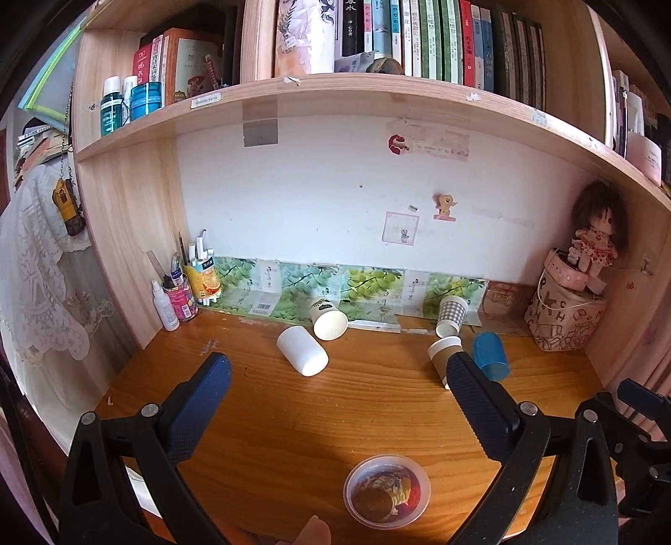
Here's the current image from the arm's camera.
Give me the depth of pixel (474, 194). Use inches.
18.4in.

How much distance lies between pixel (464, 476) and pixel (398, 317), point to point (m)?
0.397m.

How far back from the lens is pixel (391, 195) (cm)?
50.8cm.

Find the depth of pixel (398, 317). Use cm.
60.5cm.

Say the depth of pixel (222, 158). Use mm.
511mm.

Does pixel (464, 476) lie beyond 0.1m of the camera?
Yes.

